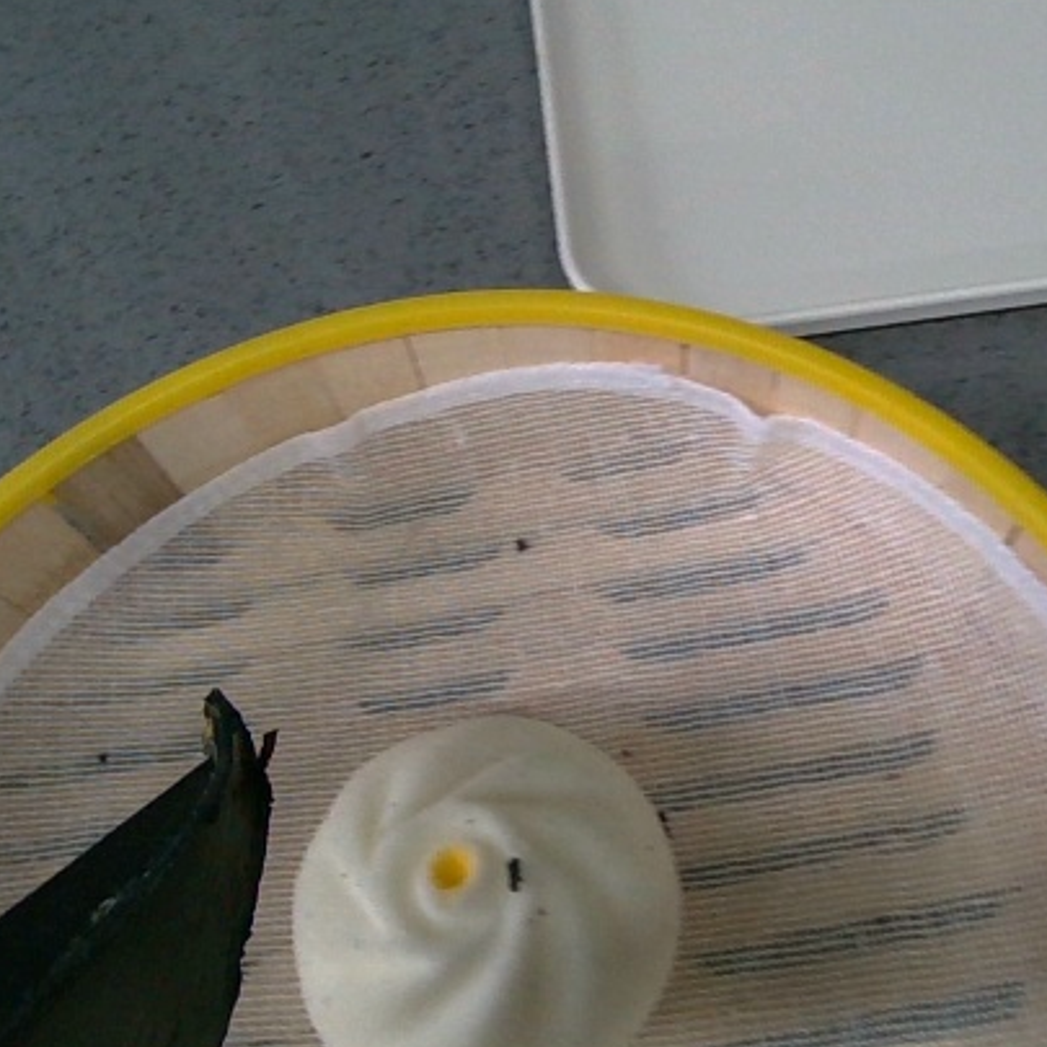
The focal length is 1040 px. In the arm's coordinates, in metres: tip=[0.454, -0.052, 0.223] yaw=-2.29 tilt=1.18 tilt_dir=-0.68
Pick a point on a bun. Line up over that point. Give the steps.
Bun: pixel (487, 921)
Going straight down, the gripper lands at: (688, 957)
Gap right in the picture ≈ -0.026 m
Gap up in the picture ≈ -0.001 m
Picture right, in the arm's axes = (cos(yaw), sin(yaw)) = (cos(-2.29), sin(-2.29)) = (-0.659, -0.752)
Picture up, in the arm's axes = (-sin(yaw), cos(yaw)) = (0.752, -0.659)
Move = gap right × picture right + gap up × picture up = -0.026 × (-0.659, -0.752) + (-0.001) × (0.752, -0.659) = (0.016, 0.020) m
Goal = tip + move = (0.454, -0.052) + (0.016, 0.020) = (0.470, -0.032) m
Distance to move = √(0.016² + 0.020²) = 0.026 m
Already lined up (within 0.02 m)? 0.026 ≥ 0.02, so no
